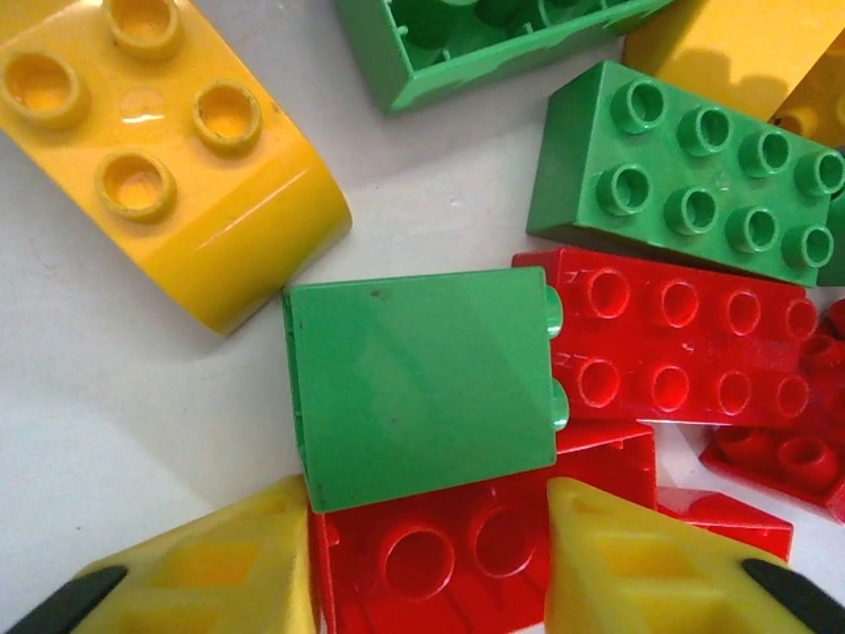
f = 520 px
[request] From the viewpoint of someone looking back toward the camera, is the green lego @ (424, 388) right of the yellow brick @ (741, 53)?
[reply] yes
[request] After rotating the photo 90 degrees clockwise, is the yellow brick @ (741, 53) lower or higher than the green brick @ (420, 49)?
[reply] lower
